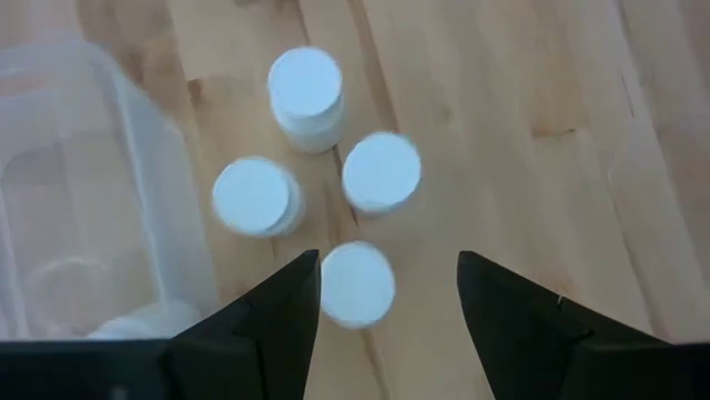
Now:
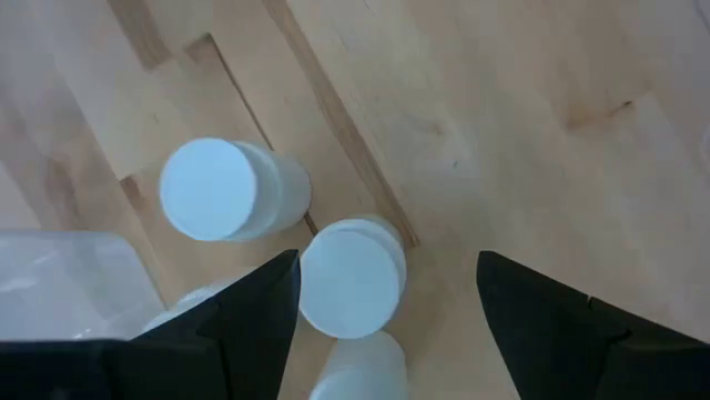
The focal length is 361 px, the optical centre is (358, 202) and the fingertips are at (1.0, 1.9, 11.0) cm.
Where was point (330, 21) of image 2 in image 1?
[387, 7]
